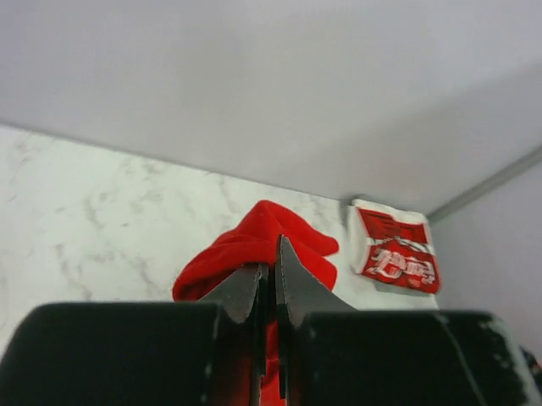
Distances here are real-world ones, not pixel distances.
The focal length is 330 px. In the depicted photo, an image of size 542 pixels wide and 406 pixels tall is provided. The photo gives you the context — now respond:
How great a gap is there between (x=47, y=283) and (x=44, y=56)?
35.8 cm

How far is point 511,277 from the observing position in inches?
32.10

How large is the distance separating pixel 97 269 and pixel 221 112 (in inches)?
14.13

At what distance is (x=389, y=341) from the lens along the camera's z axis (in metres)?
0.031

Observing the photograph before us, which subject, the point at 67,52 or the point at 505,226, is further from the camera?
the point at 505,226

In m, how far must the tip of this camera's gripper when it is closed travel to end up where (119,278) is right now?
0.513

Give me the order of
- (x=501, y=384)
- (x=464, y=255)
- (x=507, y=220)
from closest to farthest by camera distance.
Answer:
(x=501, y=384)
(x=507, y=220)
(x=464, y=255)

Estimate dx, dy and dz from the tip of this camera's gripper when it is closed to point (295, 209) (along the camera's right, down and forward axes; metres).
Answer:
(0.053, -0.006, 0.695)

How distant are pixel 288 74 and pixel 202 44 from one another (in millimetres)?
152

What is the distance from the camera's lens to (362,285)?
2.674ft

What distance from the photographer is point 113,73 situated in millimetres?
547

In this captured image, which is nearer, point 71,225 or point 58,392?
point 58,392

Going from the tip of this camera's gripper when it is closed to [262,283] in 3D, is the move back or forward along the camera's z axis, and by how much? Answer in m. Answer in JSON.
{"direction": "back", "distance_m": 0.057}

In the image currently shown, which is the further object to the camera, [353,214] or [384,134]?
[353,214]

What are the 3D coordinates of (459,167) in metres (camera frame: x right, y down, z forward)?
(0.477, -0.095, 0.854)

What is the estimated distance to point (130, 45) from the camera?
1.672 ft

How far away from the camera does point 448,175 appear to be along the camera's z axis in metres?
0.877

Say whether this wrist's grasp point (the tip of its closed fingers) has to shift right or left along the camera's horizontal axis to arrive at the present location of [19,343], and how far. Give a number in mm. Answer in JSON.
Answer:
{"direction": "left", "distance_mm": 23}

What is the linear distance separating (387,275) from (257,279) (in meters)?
0.773

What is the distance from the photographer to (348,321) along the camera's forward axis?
33 millimetres

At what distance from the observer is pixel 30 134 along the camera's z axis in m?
0.628

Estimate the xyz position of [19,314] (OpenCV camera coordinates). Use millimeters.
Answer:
(-378, 162, 483)

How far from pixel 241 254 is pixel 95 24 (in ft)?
1.712

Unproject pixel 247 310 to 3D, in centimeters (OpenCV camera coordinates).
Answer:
(-0.6, 2.3, 7.1)

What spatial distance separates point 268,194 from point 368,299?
1.161 feet

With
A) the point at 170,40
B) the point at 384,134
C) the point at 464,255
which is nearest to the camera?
the point at 170,40

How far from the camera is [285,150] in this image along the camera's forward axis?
0.744 meters
